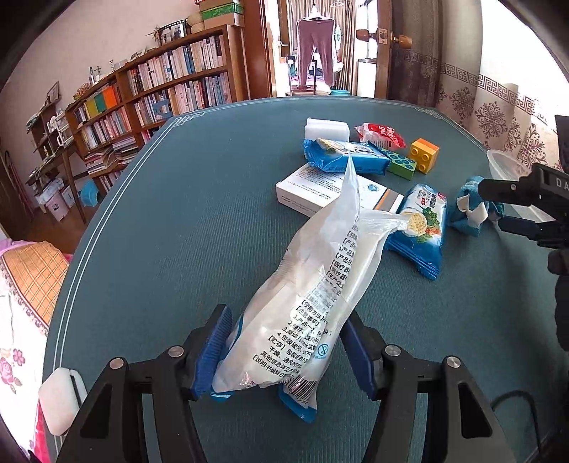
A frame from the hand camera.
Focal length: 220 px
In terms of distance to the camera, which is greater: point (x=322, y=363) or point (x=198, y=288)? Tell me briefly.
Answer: Of point (x=322, y=363) and point (x=198, y=288), the camera is farther from point (x=198, y=288).
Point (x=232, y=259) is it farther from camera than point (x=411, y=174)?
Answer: nope
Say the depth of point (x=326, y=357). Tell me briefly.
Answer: From the viewpoint of this photo, point (x=326, y=357) is 3.2 inches away.
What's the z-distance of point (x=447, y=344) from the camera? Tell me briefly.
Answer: The z-distance from the camera to point (x=447, y=344) is 4.4 inches.
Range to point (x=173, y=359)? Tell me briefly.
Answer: The estimated depth of point (x=173, y=359) from the camera is 2.6 inches.
